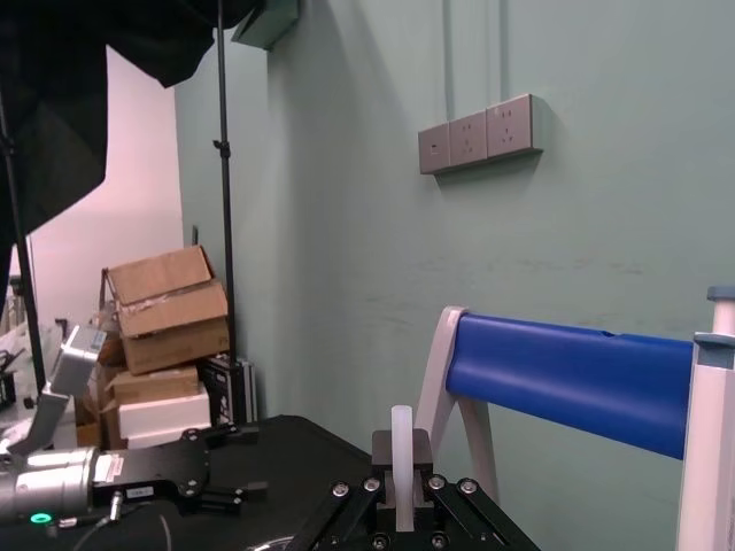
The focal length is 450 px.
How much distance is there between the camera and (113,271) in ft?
5.559

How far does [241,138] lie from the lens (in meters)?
1.774

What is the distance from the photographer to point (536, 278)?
2.517 feet

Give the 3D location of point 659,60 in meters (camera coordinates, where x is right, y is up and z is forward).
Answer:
(0.384, 0.297, 0.598)

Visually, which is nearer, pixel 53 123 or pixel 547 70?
pixel 547 70

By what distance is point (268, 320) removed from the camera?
5.520 feet

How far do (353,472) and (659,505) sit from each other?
17.19 inches

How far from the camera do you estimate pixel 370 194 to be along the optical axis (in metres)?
1.129

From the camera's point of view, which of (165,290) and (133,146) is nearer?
(165,290)

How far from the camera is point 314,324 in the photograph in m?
1.404

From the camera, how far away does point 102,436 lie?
6.956 feet

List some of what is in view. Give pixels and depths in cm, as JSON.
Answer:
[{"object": "stirring rod", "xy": [402, 443], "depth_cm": 15.3}]

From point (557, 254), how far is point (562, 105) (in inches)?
9.32

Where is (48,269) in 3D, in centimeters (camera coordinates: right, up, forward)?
(-160.1, 6.7, 222.0)

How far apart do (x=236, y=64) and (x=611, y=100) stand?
1.555m

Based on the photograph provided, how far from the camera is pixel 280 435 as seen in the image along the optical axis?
0.807m

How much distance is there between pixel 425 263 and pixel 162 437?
4.077 feet

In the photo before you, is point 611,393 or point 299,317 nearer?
point 611,393
